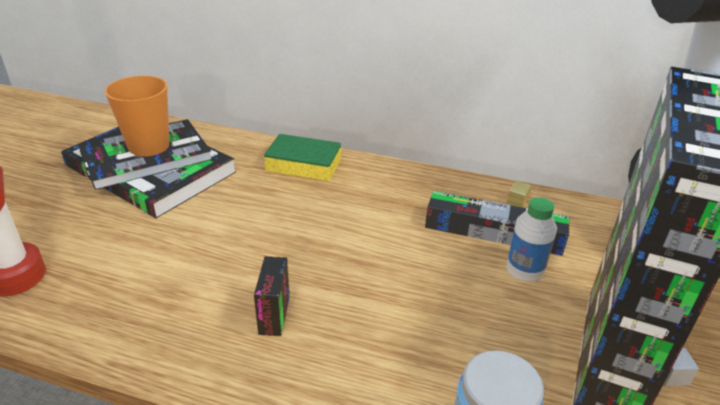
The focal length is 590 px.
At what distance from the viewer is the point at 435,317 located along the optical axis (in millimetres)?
703

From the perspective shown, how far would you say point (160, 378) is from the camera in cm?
62.1

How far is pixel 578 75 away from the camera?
1116mm

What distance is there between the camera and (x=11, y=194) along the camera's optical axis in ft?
2.893

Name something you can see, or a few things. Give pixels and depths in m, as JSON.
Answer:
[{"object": "box", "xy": [272, 296], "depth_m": 0.634}, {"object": "block", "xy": [518, 194], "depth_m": 0.871}, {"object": "cup", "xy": [141, 114], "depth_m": 0.849}, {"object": "book", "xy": [127, 166], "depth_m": 0.875}]

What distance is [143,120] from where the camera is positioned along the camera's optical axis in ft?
2.813

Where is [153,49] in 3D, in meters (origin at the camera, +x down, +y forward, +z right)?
(-0.361, 1.384, -0.486)

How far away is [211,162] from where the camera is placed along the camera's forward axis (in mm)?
919

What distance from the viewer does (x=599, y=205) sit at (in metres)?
0.897

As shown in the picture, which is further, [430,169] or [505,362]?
[430,169]

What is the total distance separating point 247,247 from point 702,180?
556mm

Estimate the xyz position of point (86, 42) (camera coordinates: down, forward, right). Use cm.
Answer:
(-39.0, 143.6, -66.9)

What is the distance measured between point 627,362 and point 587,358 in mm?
58

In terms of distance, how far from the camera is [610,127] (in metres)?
1.152

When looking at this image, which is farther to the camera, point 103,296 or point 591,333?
point 103,296

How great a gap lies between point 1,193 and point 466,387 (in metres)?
0.532

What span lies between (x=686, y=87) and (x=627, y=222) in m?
0.133

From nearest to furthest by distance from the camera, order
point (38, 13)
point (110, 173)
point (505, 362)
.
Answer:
point (505, 362)
point (110, 173)
point (38, 13)
